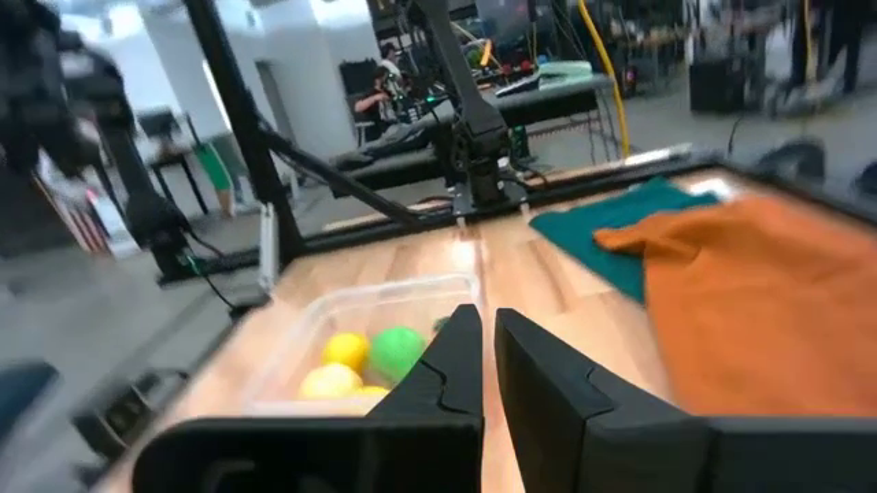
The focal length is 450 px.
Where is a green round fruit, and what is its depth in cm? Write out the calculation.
Location: (400, 343)
Opposite edges: (378, 372), (411, 328)
Span in the image = √((411 − 378)² + (372 − 328)²) = 55 px
Physical span ≈ 4.4 cm
Depth = focal length × physical span ÷ span in the image = 450 × 4.4 ÷ 55 = 36.0 cm
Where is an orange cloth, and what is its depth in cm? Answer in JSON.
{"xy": [762, 269], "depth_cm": 40.6}
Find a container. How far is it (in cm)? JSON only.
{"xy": [366, 308], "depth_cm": 45.5}
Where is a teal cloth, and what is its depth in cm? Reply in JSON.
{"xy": [567, 228], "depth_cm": 62.5}
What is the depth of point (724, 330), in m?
0.35
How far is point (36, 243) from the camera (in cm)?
452.6
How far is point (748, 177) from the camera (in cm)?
62.9
